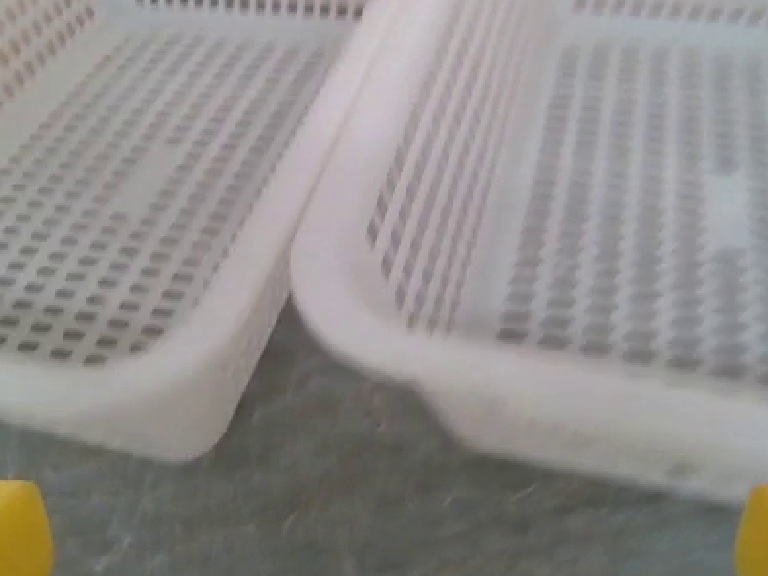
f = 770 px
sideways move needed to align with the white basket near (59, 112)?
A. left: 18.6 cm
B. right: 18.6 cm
A

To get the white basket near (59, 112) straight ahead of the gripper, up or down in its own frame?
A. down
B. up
A

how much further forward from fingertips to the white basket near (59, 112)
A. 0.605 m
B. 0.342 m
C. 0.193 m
B

